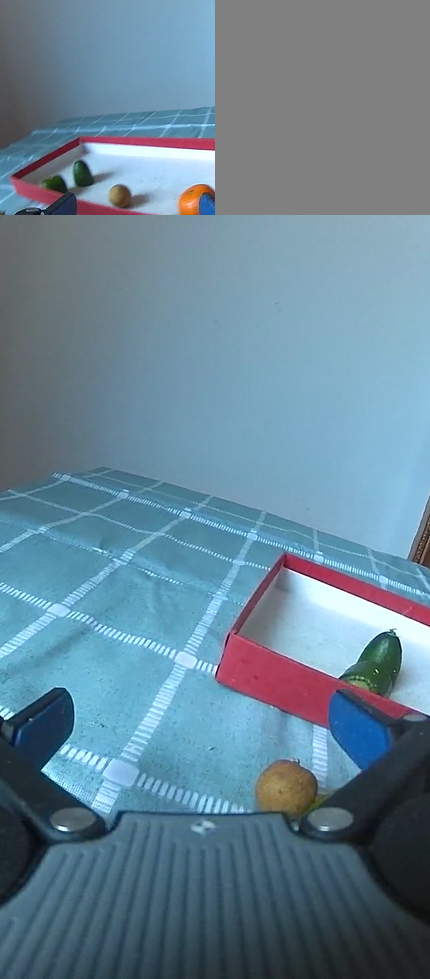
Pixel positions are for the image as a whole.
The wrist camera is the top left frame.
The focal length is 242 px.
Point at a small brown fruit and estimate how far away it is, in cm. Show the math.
Pixel: (120, 195)
Edge pixels: (108, 193), (131, 198)
Size in the image = √((131 − 108)² + (198 − 193)²) = 24 px
Real size ≈ 2.9 cm
Distance from the camera = focal length × real size / size in the image = 242 × 2.9 / 24 = 29.2 cm
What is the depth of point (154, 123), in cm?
63.0
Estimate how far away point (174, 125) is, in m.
0.578
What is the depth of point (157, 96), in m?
0.956
